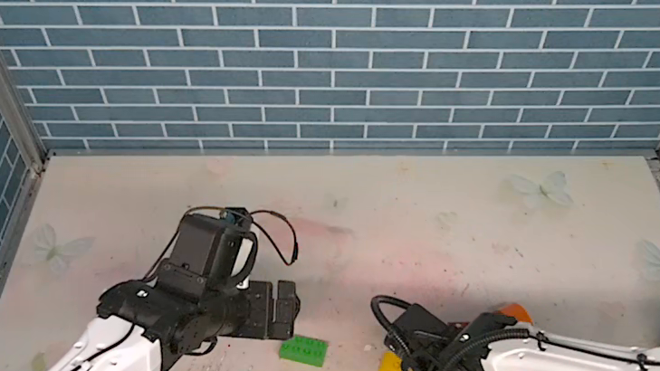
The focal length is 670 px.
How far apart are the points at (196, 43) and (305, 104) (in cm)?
21.6
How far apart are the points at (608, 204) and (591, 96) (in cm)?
19.3
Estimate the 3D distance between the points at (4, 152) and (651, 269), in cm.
112.3
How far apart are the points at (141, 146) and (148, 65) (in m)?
0.196
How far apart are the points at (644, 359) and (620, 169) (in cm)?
77.5
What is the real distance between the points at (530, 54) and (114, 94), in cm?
71.6
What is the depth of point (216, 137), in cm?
124.8
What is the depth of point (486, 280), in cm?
106.0
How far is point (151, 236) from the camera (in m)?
1.115
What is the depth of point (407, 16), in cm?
105.0
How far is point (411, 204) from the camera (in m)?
1.177
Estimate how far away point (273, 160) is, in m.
1.249
